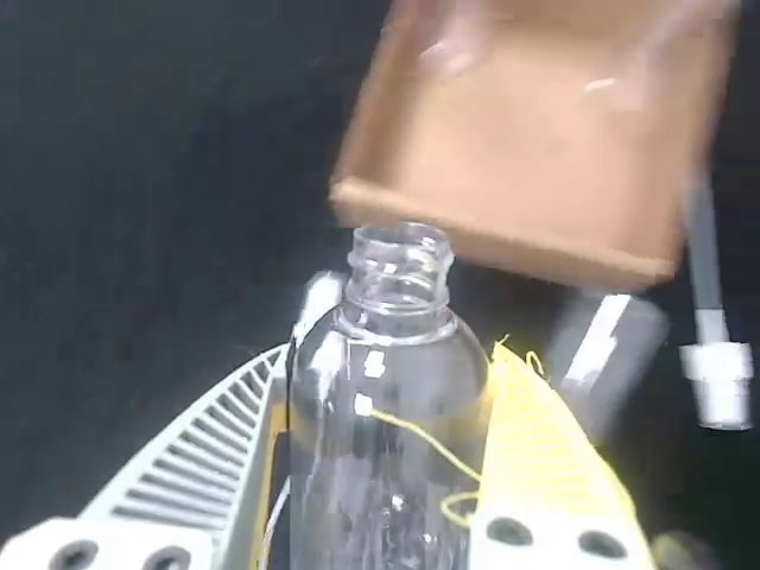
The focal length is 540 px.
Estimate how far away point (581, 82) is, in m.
0.32
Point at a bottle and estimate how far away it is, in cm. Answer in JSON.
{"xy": [388, 404], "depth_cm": 11.1}
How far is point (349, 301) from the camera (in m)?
0.12
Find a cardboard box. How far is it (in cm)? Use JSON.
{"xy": [550, 183], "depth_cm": 30.6}
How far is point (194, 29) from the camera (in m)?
0.34
